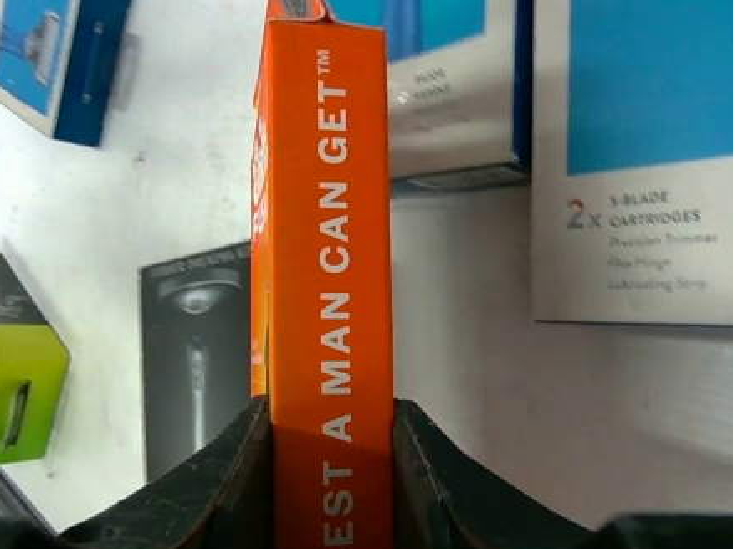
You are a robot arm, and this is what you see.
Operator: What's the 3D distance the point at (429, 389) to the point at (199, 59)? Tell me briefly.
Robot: Straight line: 0.24 metres.
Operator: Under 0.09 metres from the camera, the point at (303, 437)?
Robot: No
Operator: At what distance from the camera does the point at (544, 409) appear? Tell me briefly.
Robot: 0.22 metres or so.
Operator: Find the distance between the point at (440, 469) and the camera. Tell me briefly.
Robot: 0.09 metres, roughly.
